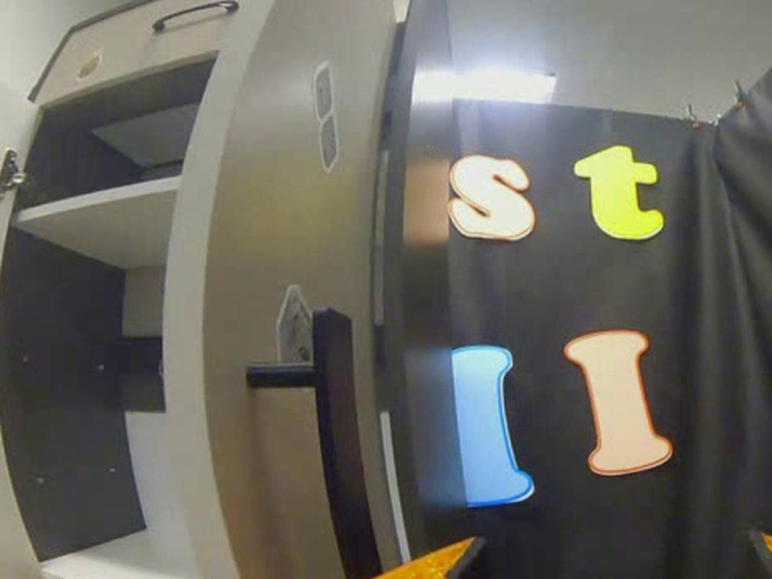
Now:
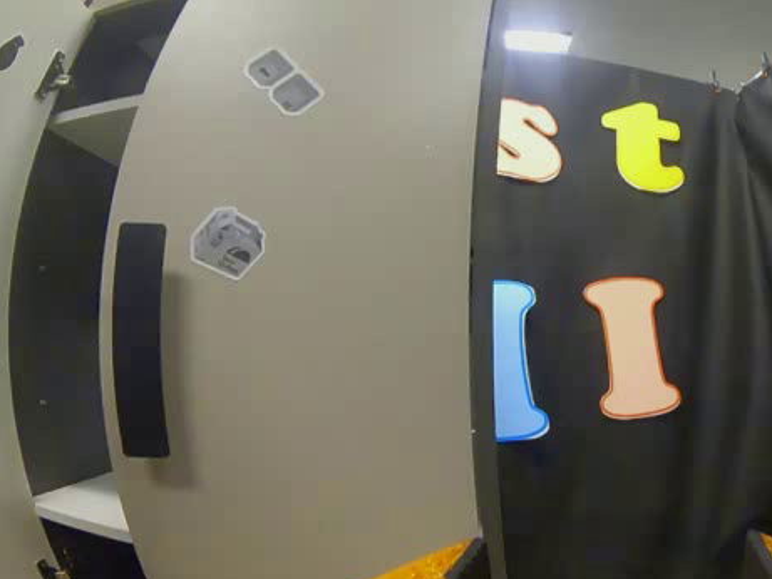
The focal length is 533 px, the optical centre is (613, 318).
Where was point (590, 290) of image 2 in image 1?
[571, 347]
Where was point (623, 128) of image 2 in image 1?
[597, 174]
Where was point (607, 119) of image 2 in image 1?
[580, 167]
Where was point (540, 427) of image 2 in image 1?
[524, 490]
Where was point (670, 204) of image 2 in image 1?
[651, 251]
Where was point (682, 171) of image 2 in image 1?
[661, 215]
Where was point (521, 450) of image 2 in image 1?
[505, 513]
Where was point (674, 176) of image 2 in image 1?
[653, 221]
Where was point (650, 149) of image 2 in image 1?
[626, 195]
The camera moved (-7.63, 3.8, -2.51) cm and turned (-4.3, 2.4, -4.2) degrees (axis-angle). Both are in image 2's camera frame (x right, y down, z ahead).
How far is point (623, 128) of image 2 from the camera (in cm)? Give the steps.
Same point in image 1: (597, 174)
Lens distortion: too large to triangulate
Estimated depth ≈ 109.5 cm
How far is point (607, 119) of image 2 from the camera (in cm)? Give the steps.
Same point in image 1: (580, 167)
Lens distortion: too large to triangulate
Estimated depth ≈ 108.4 cm
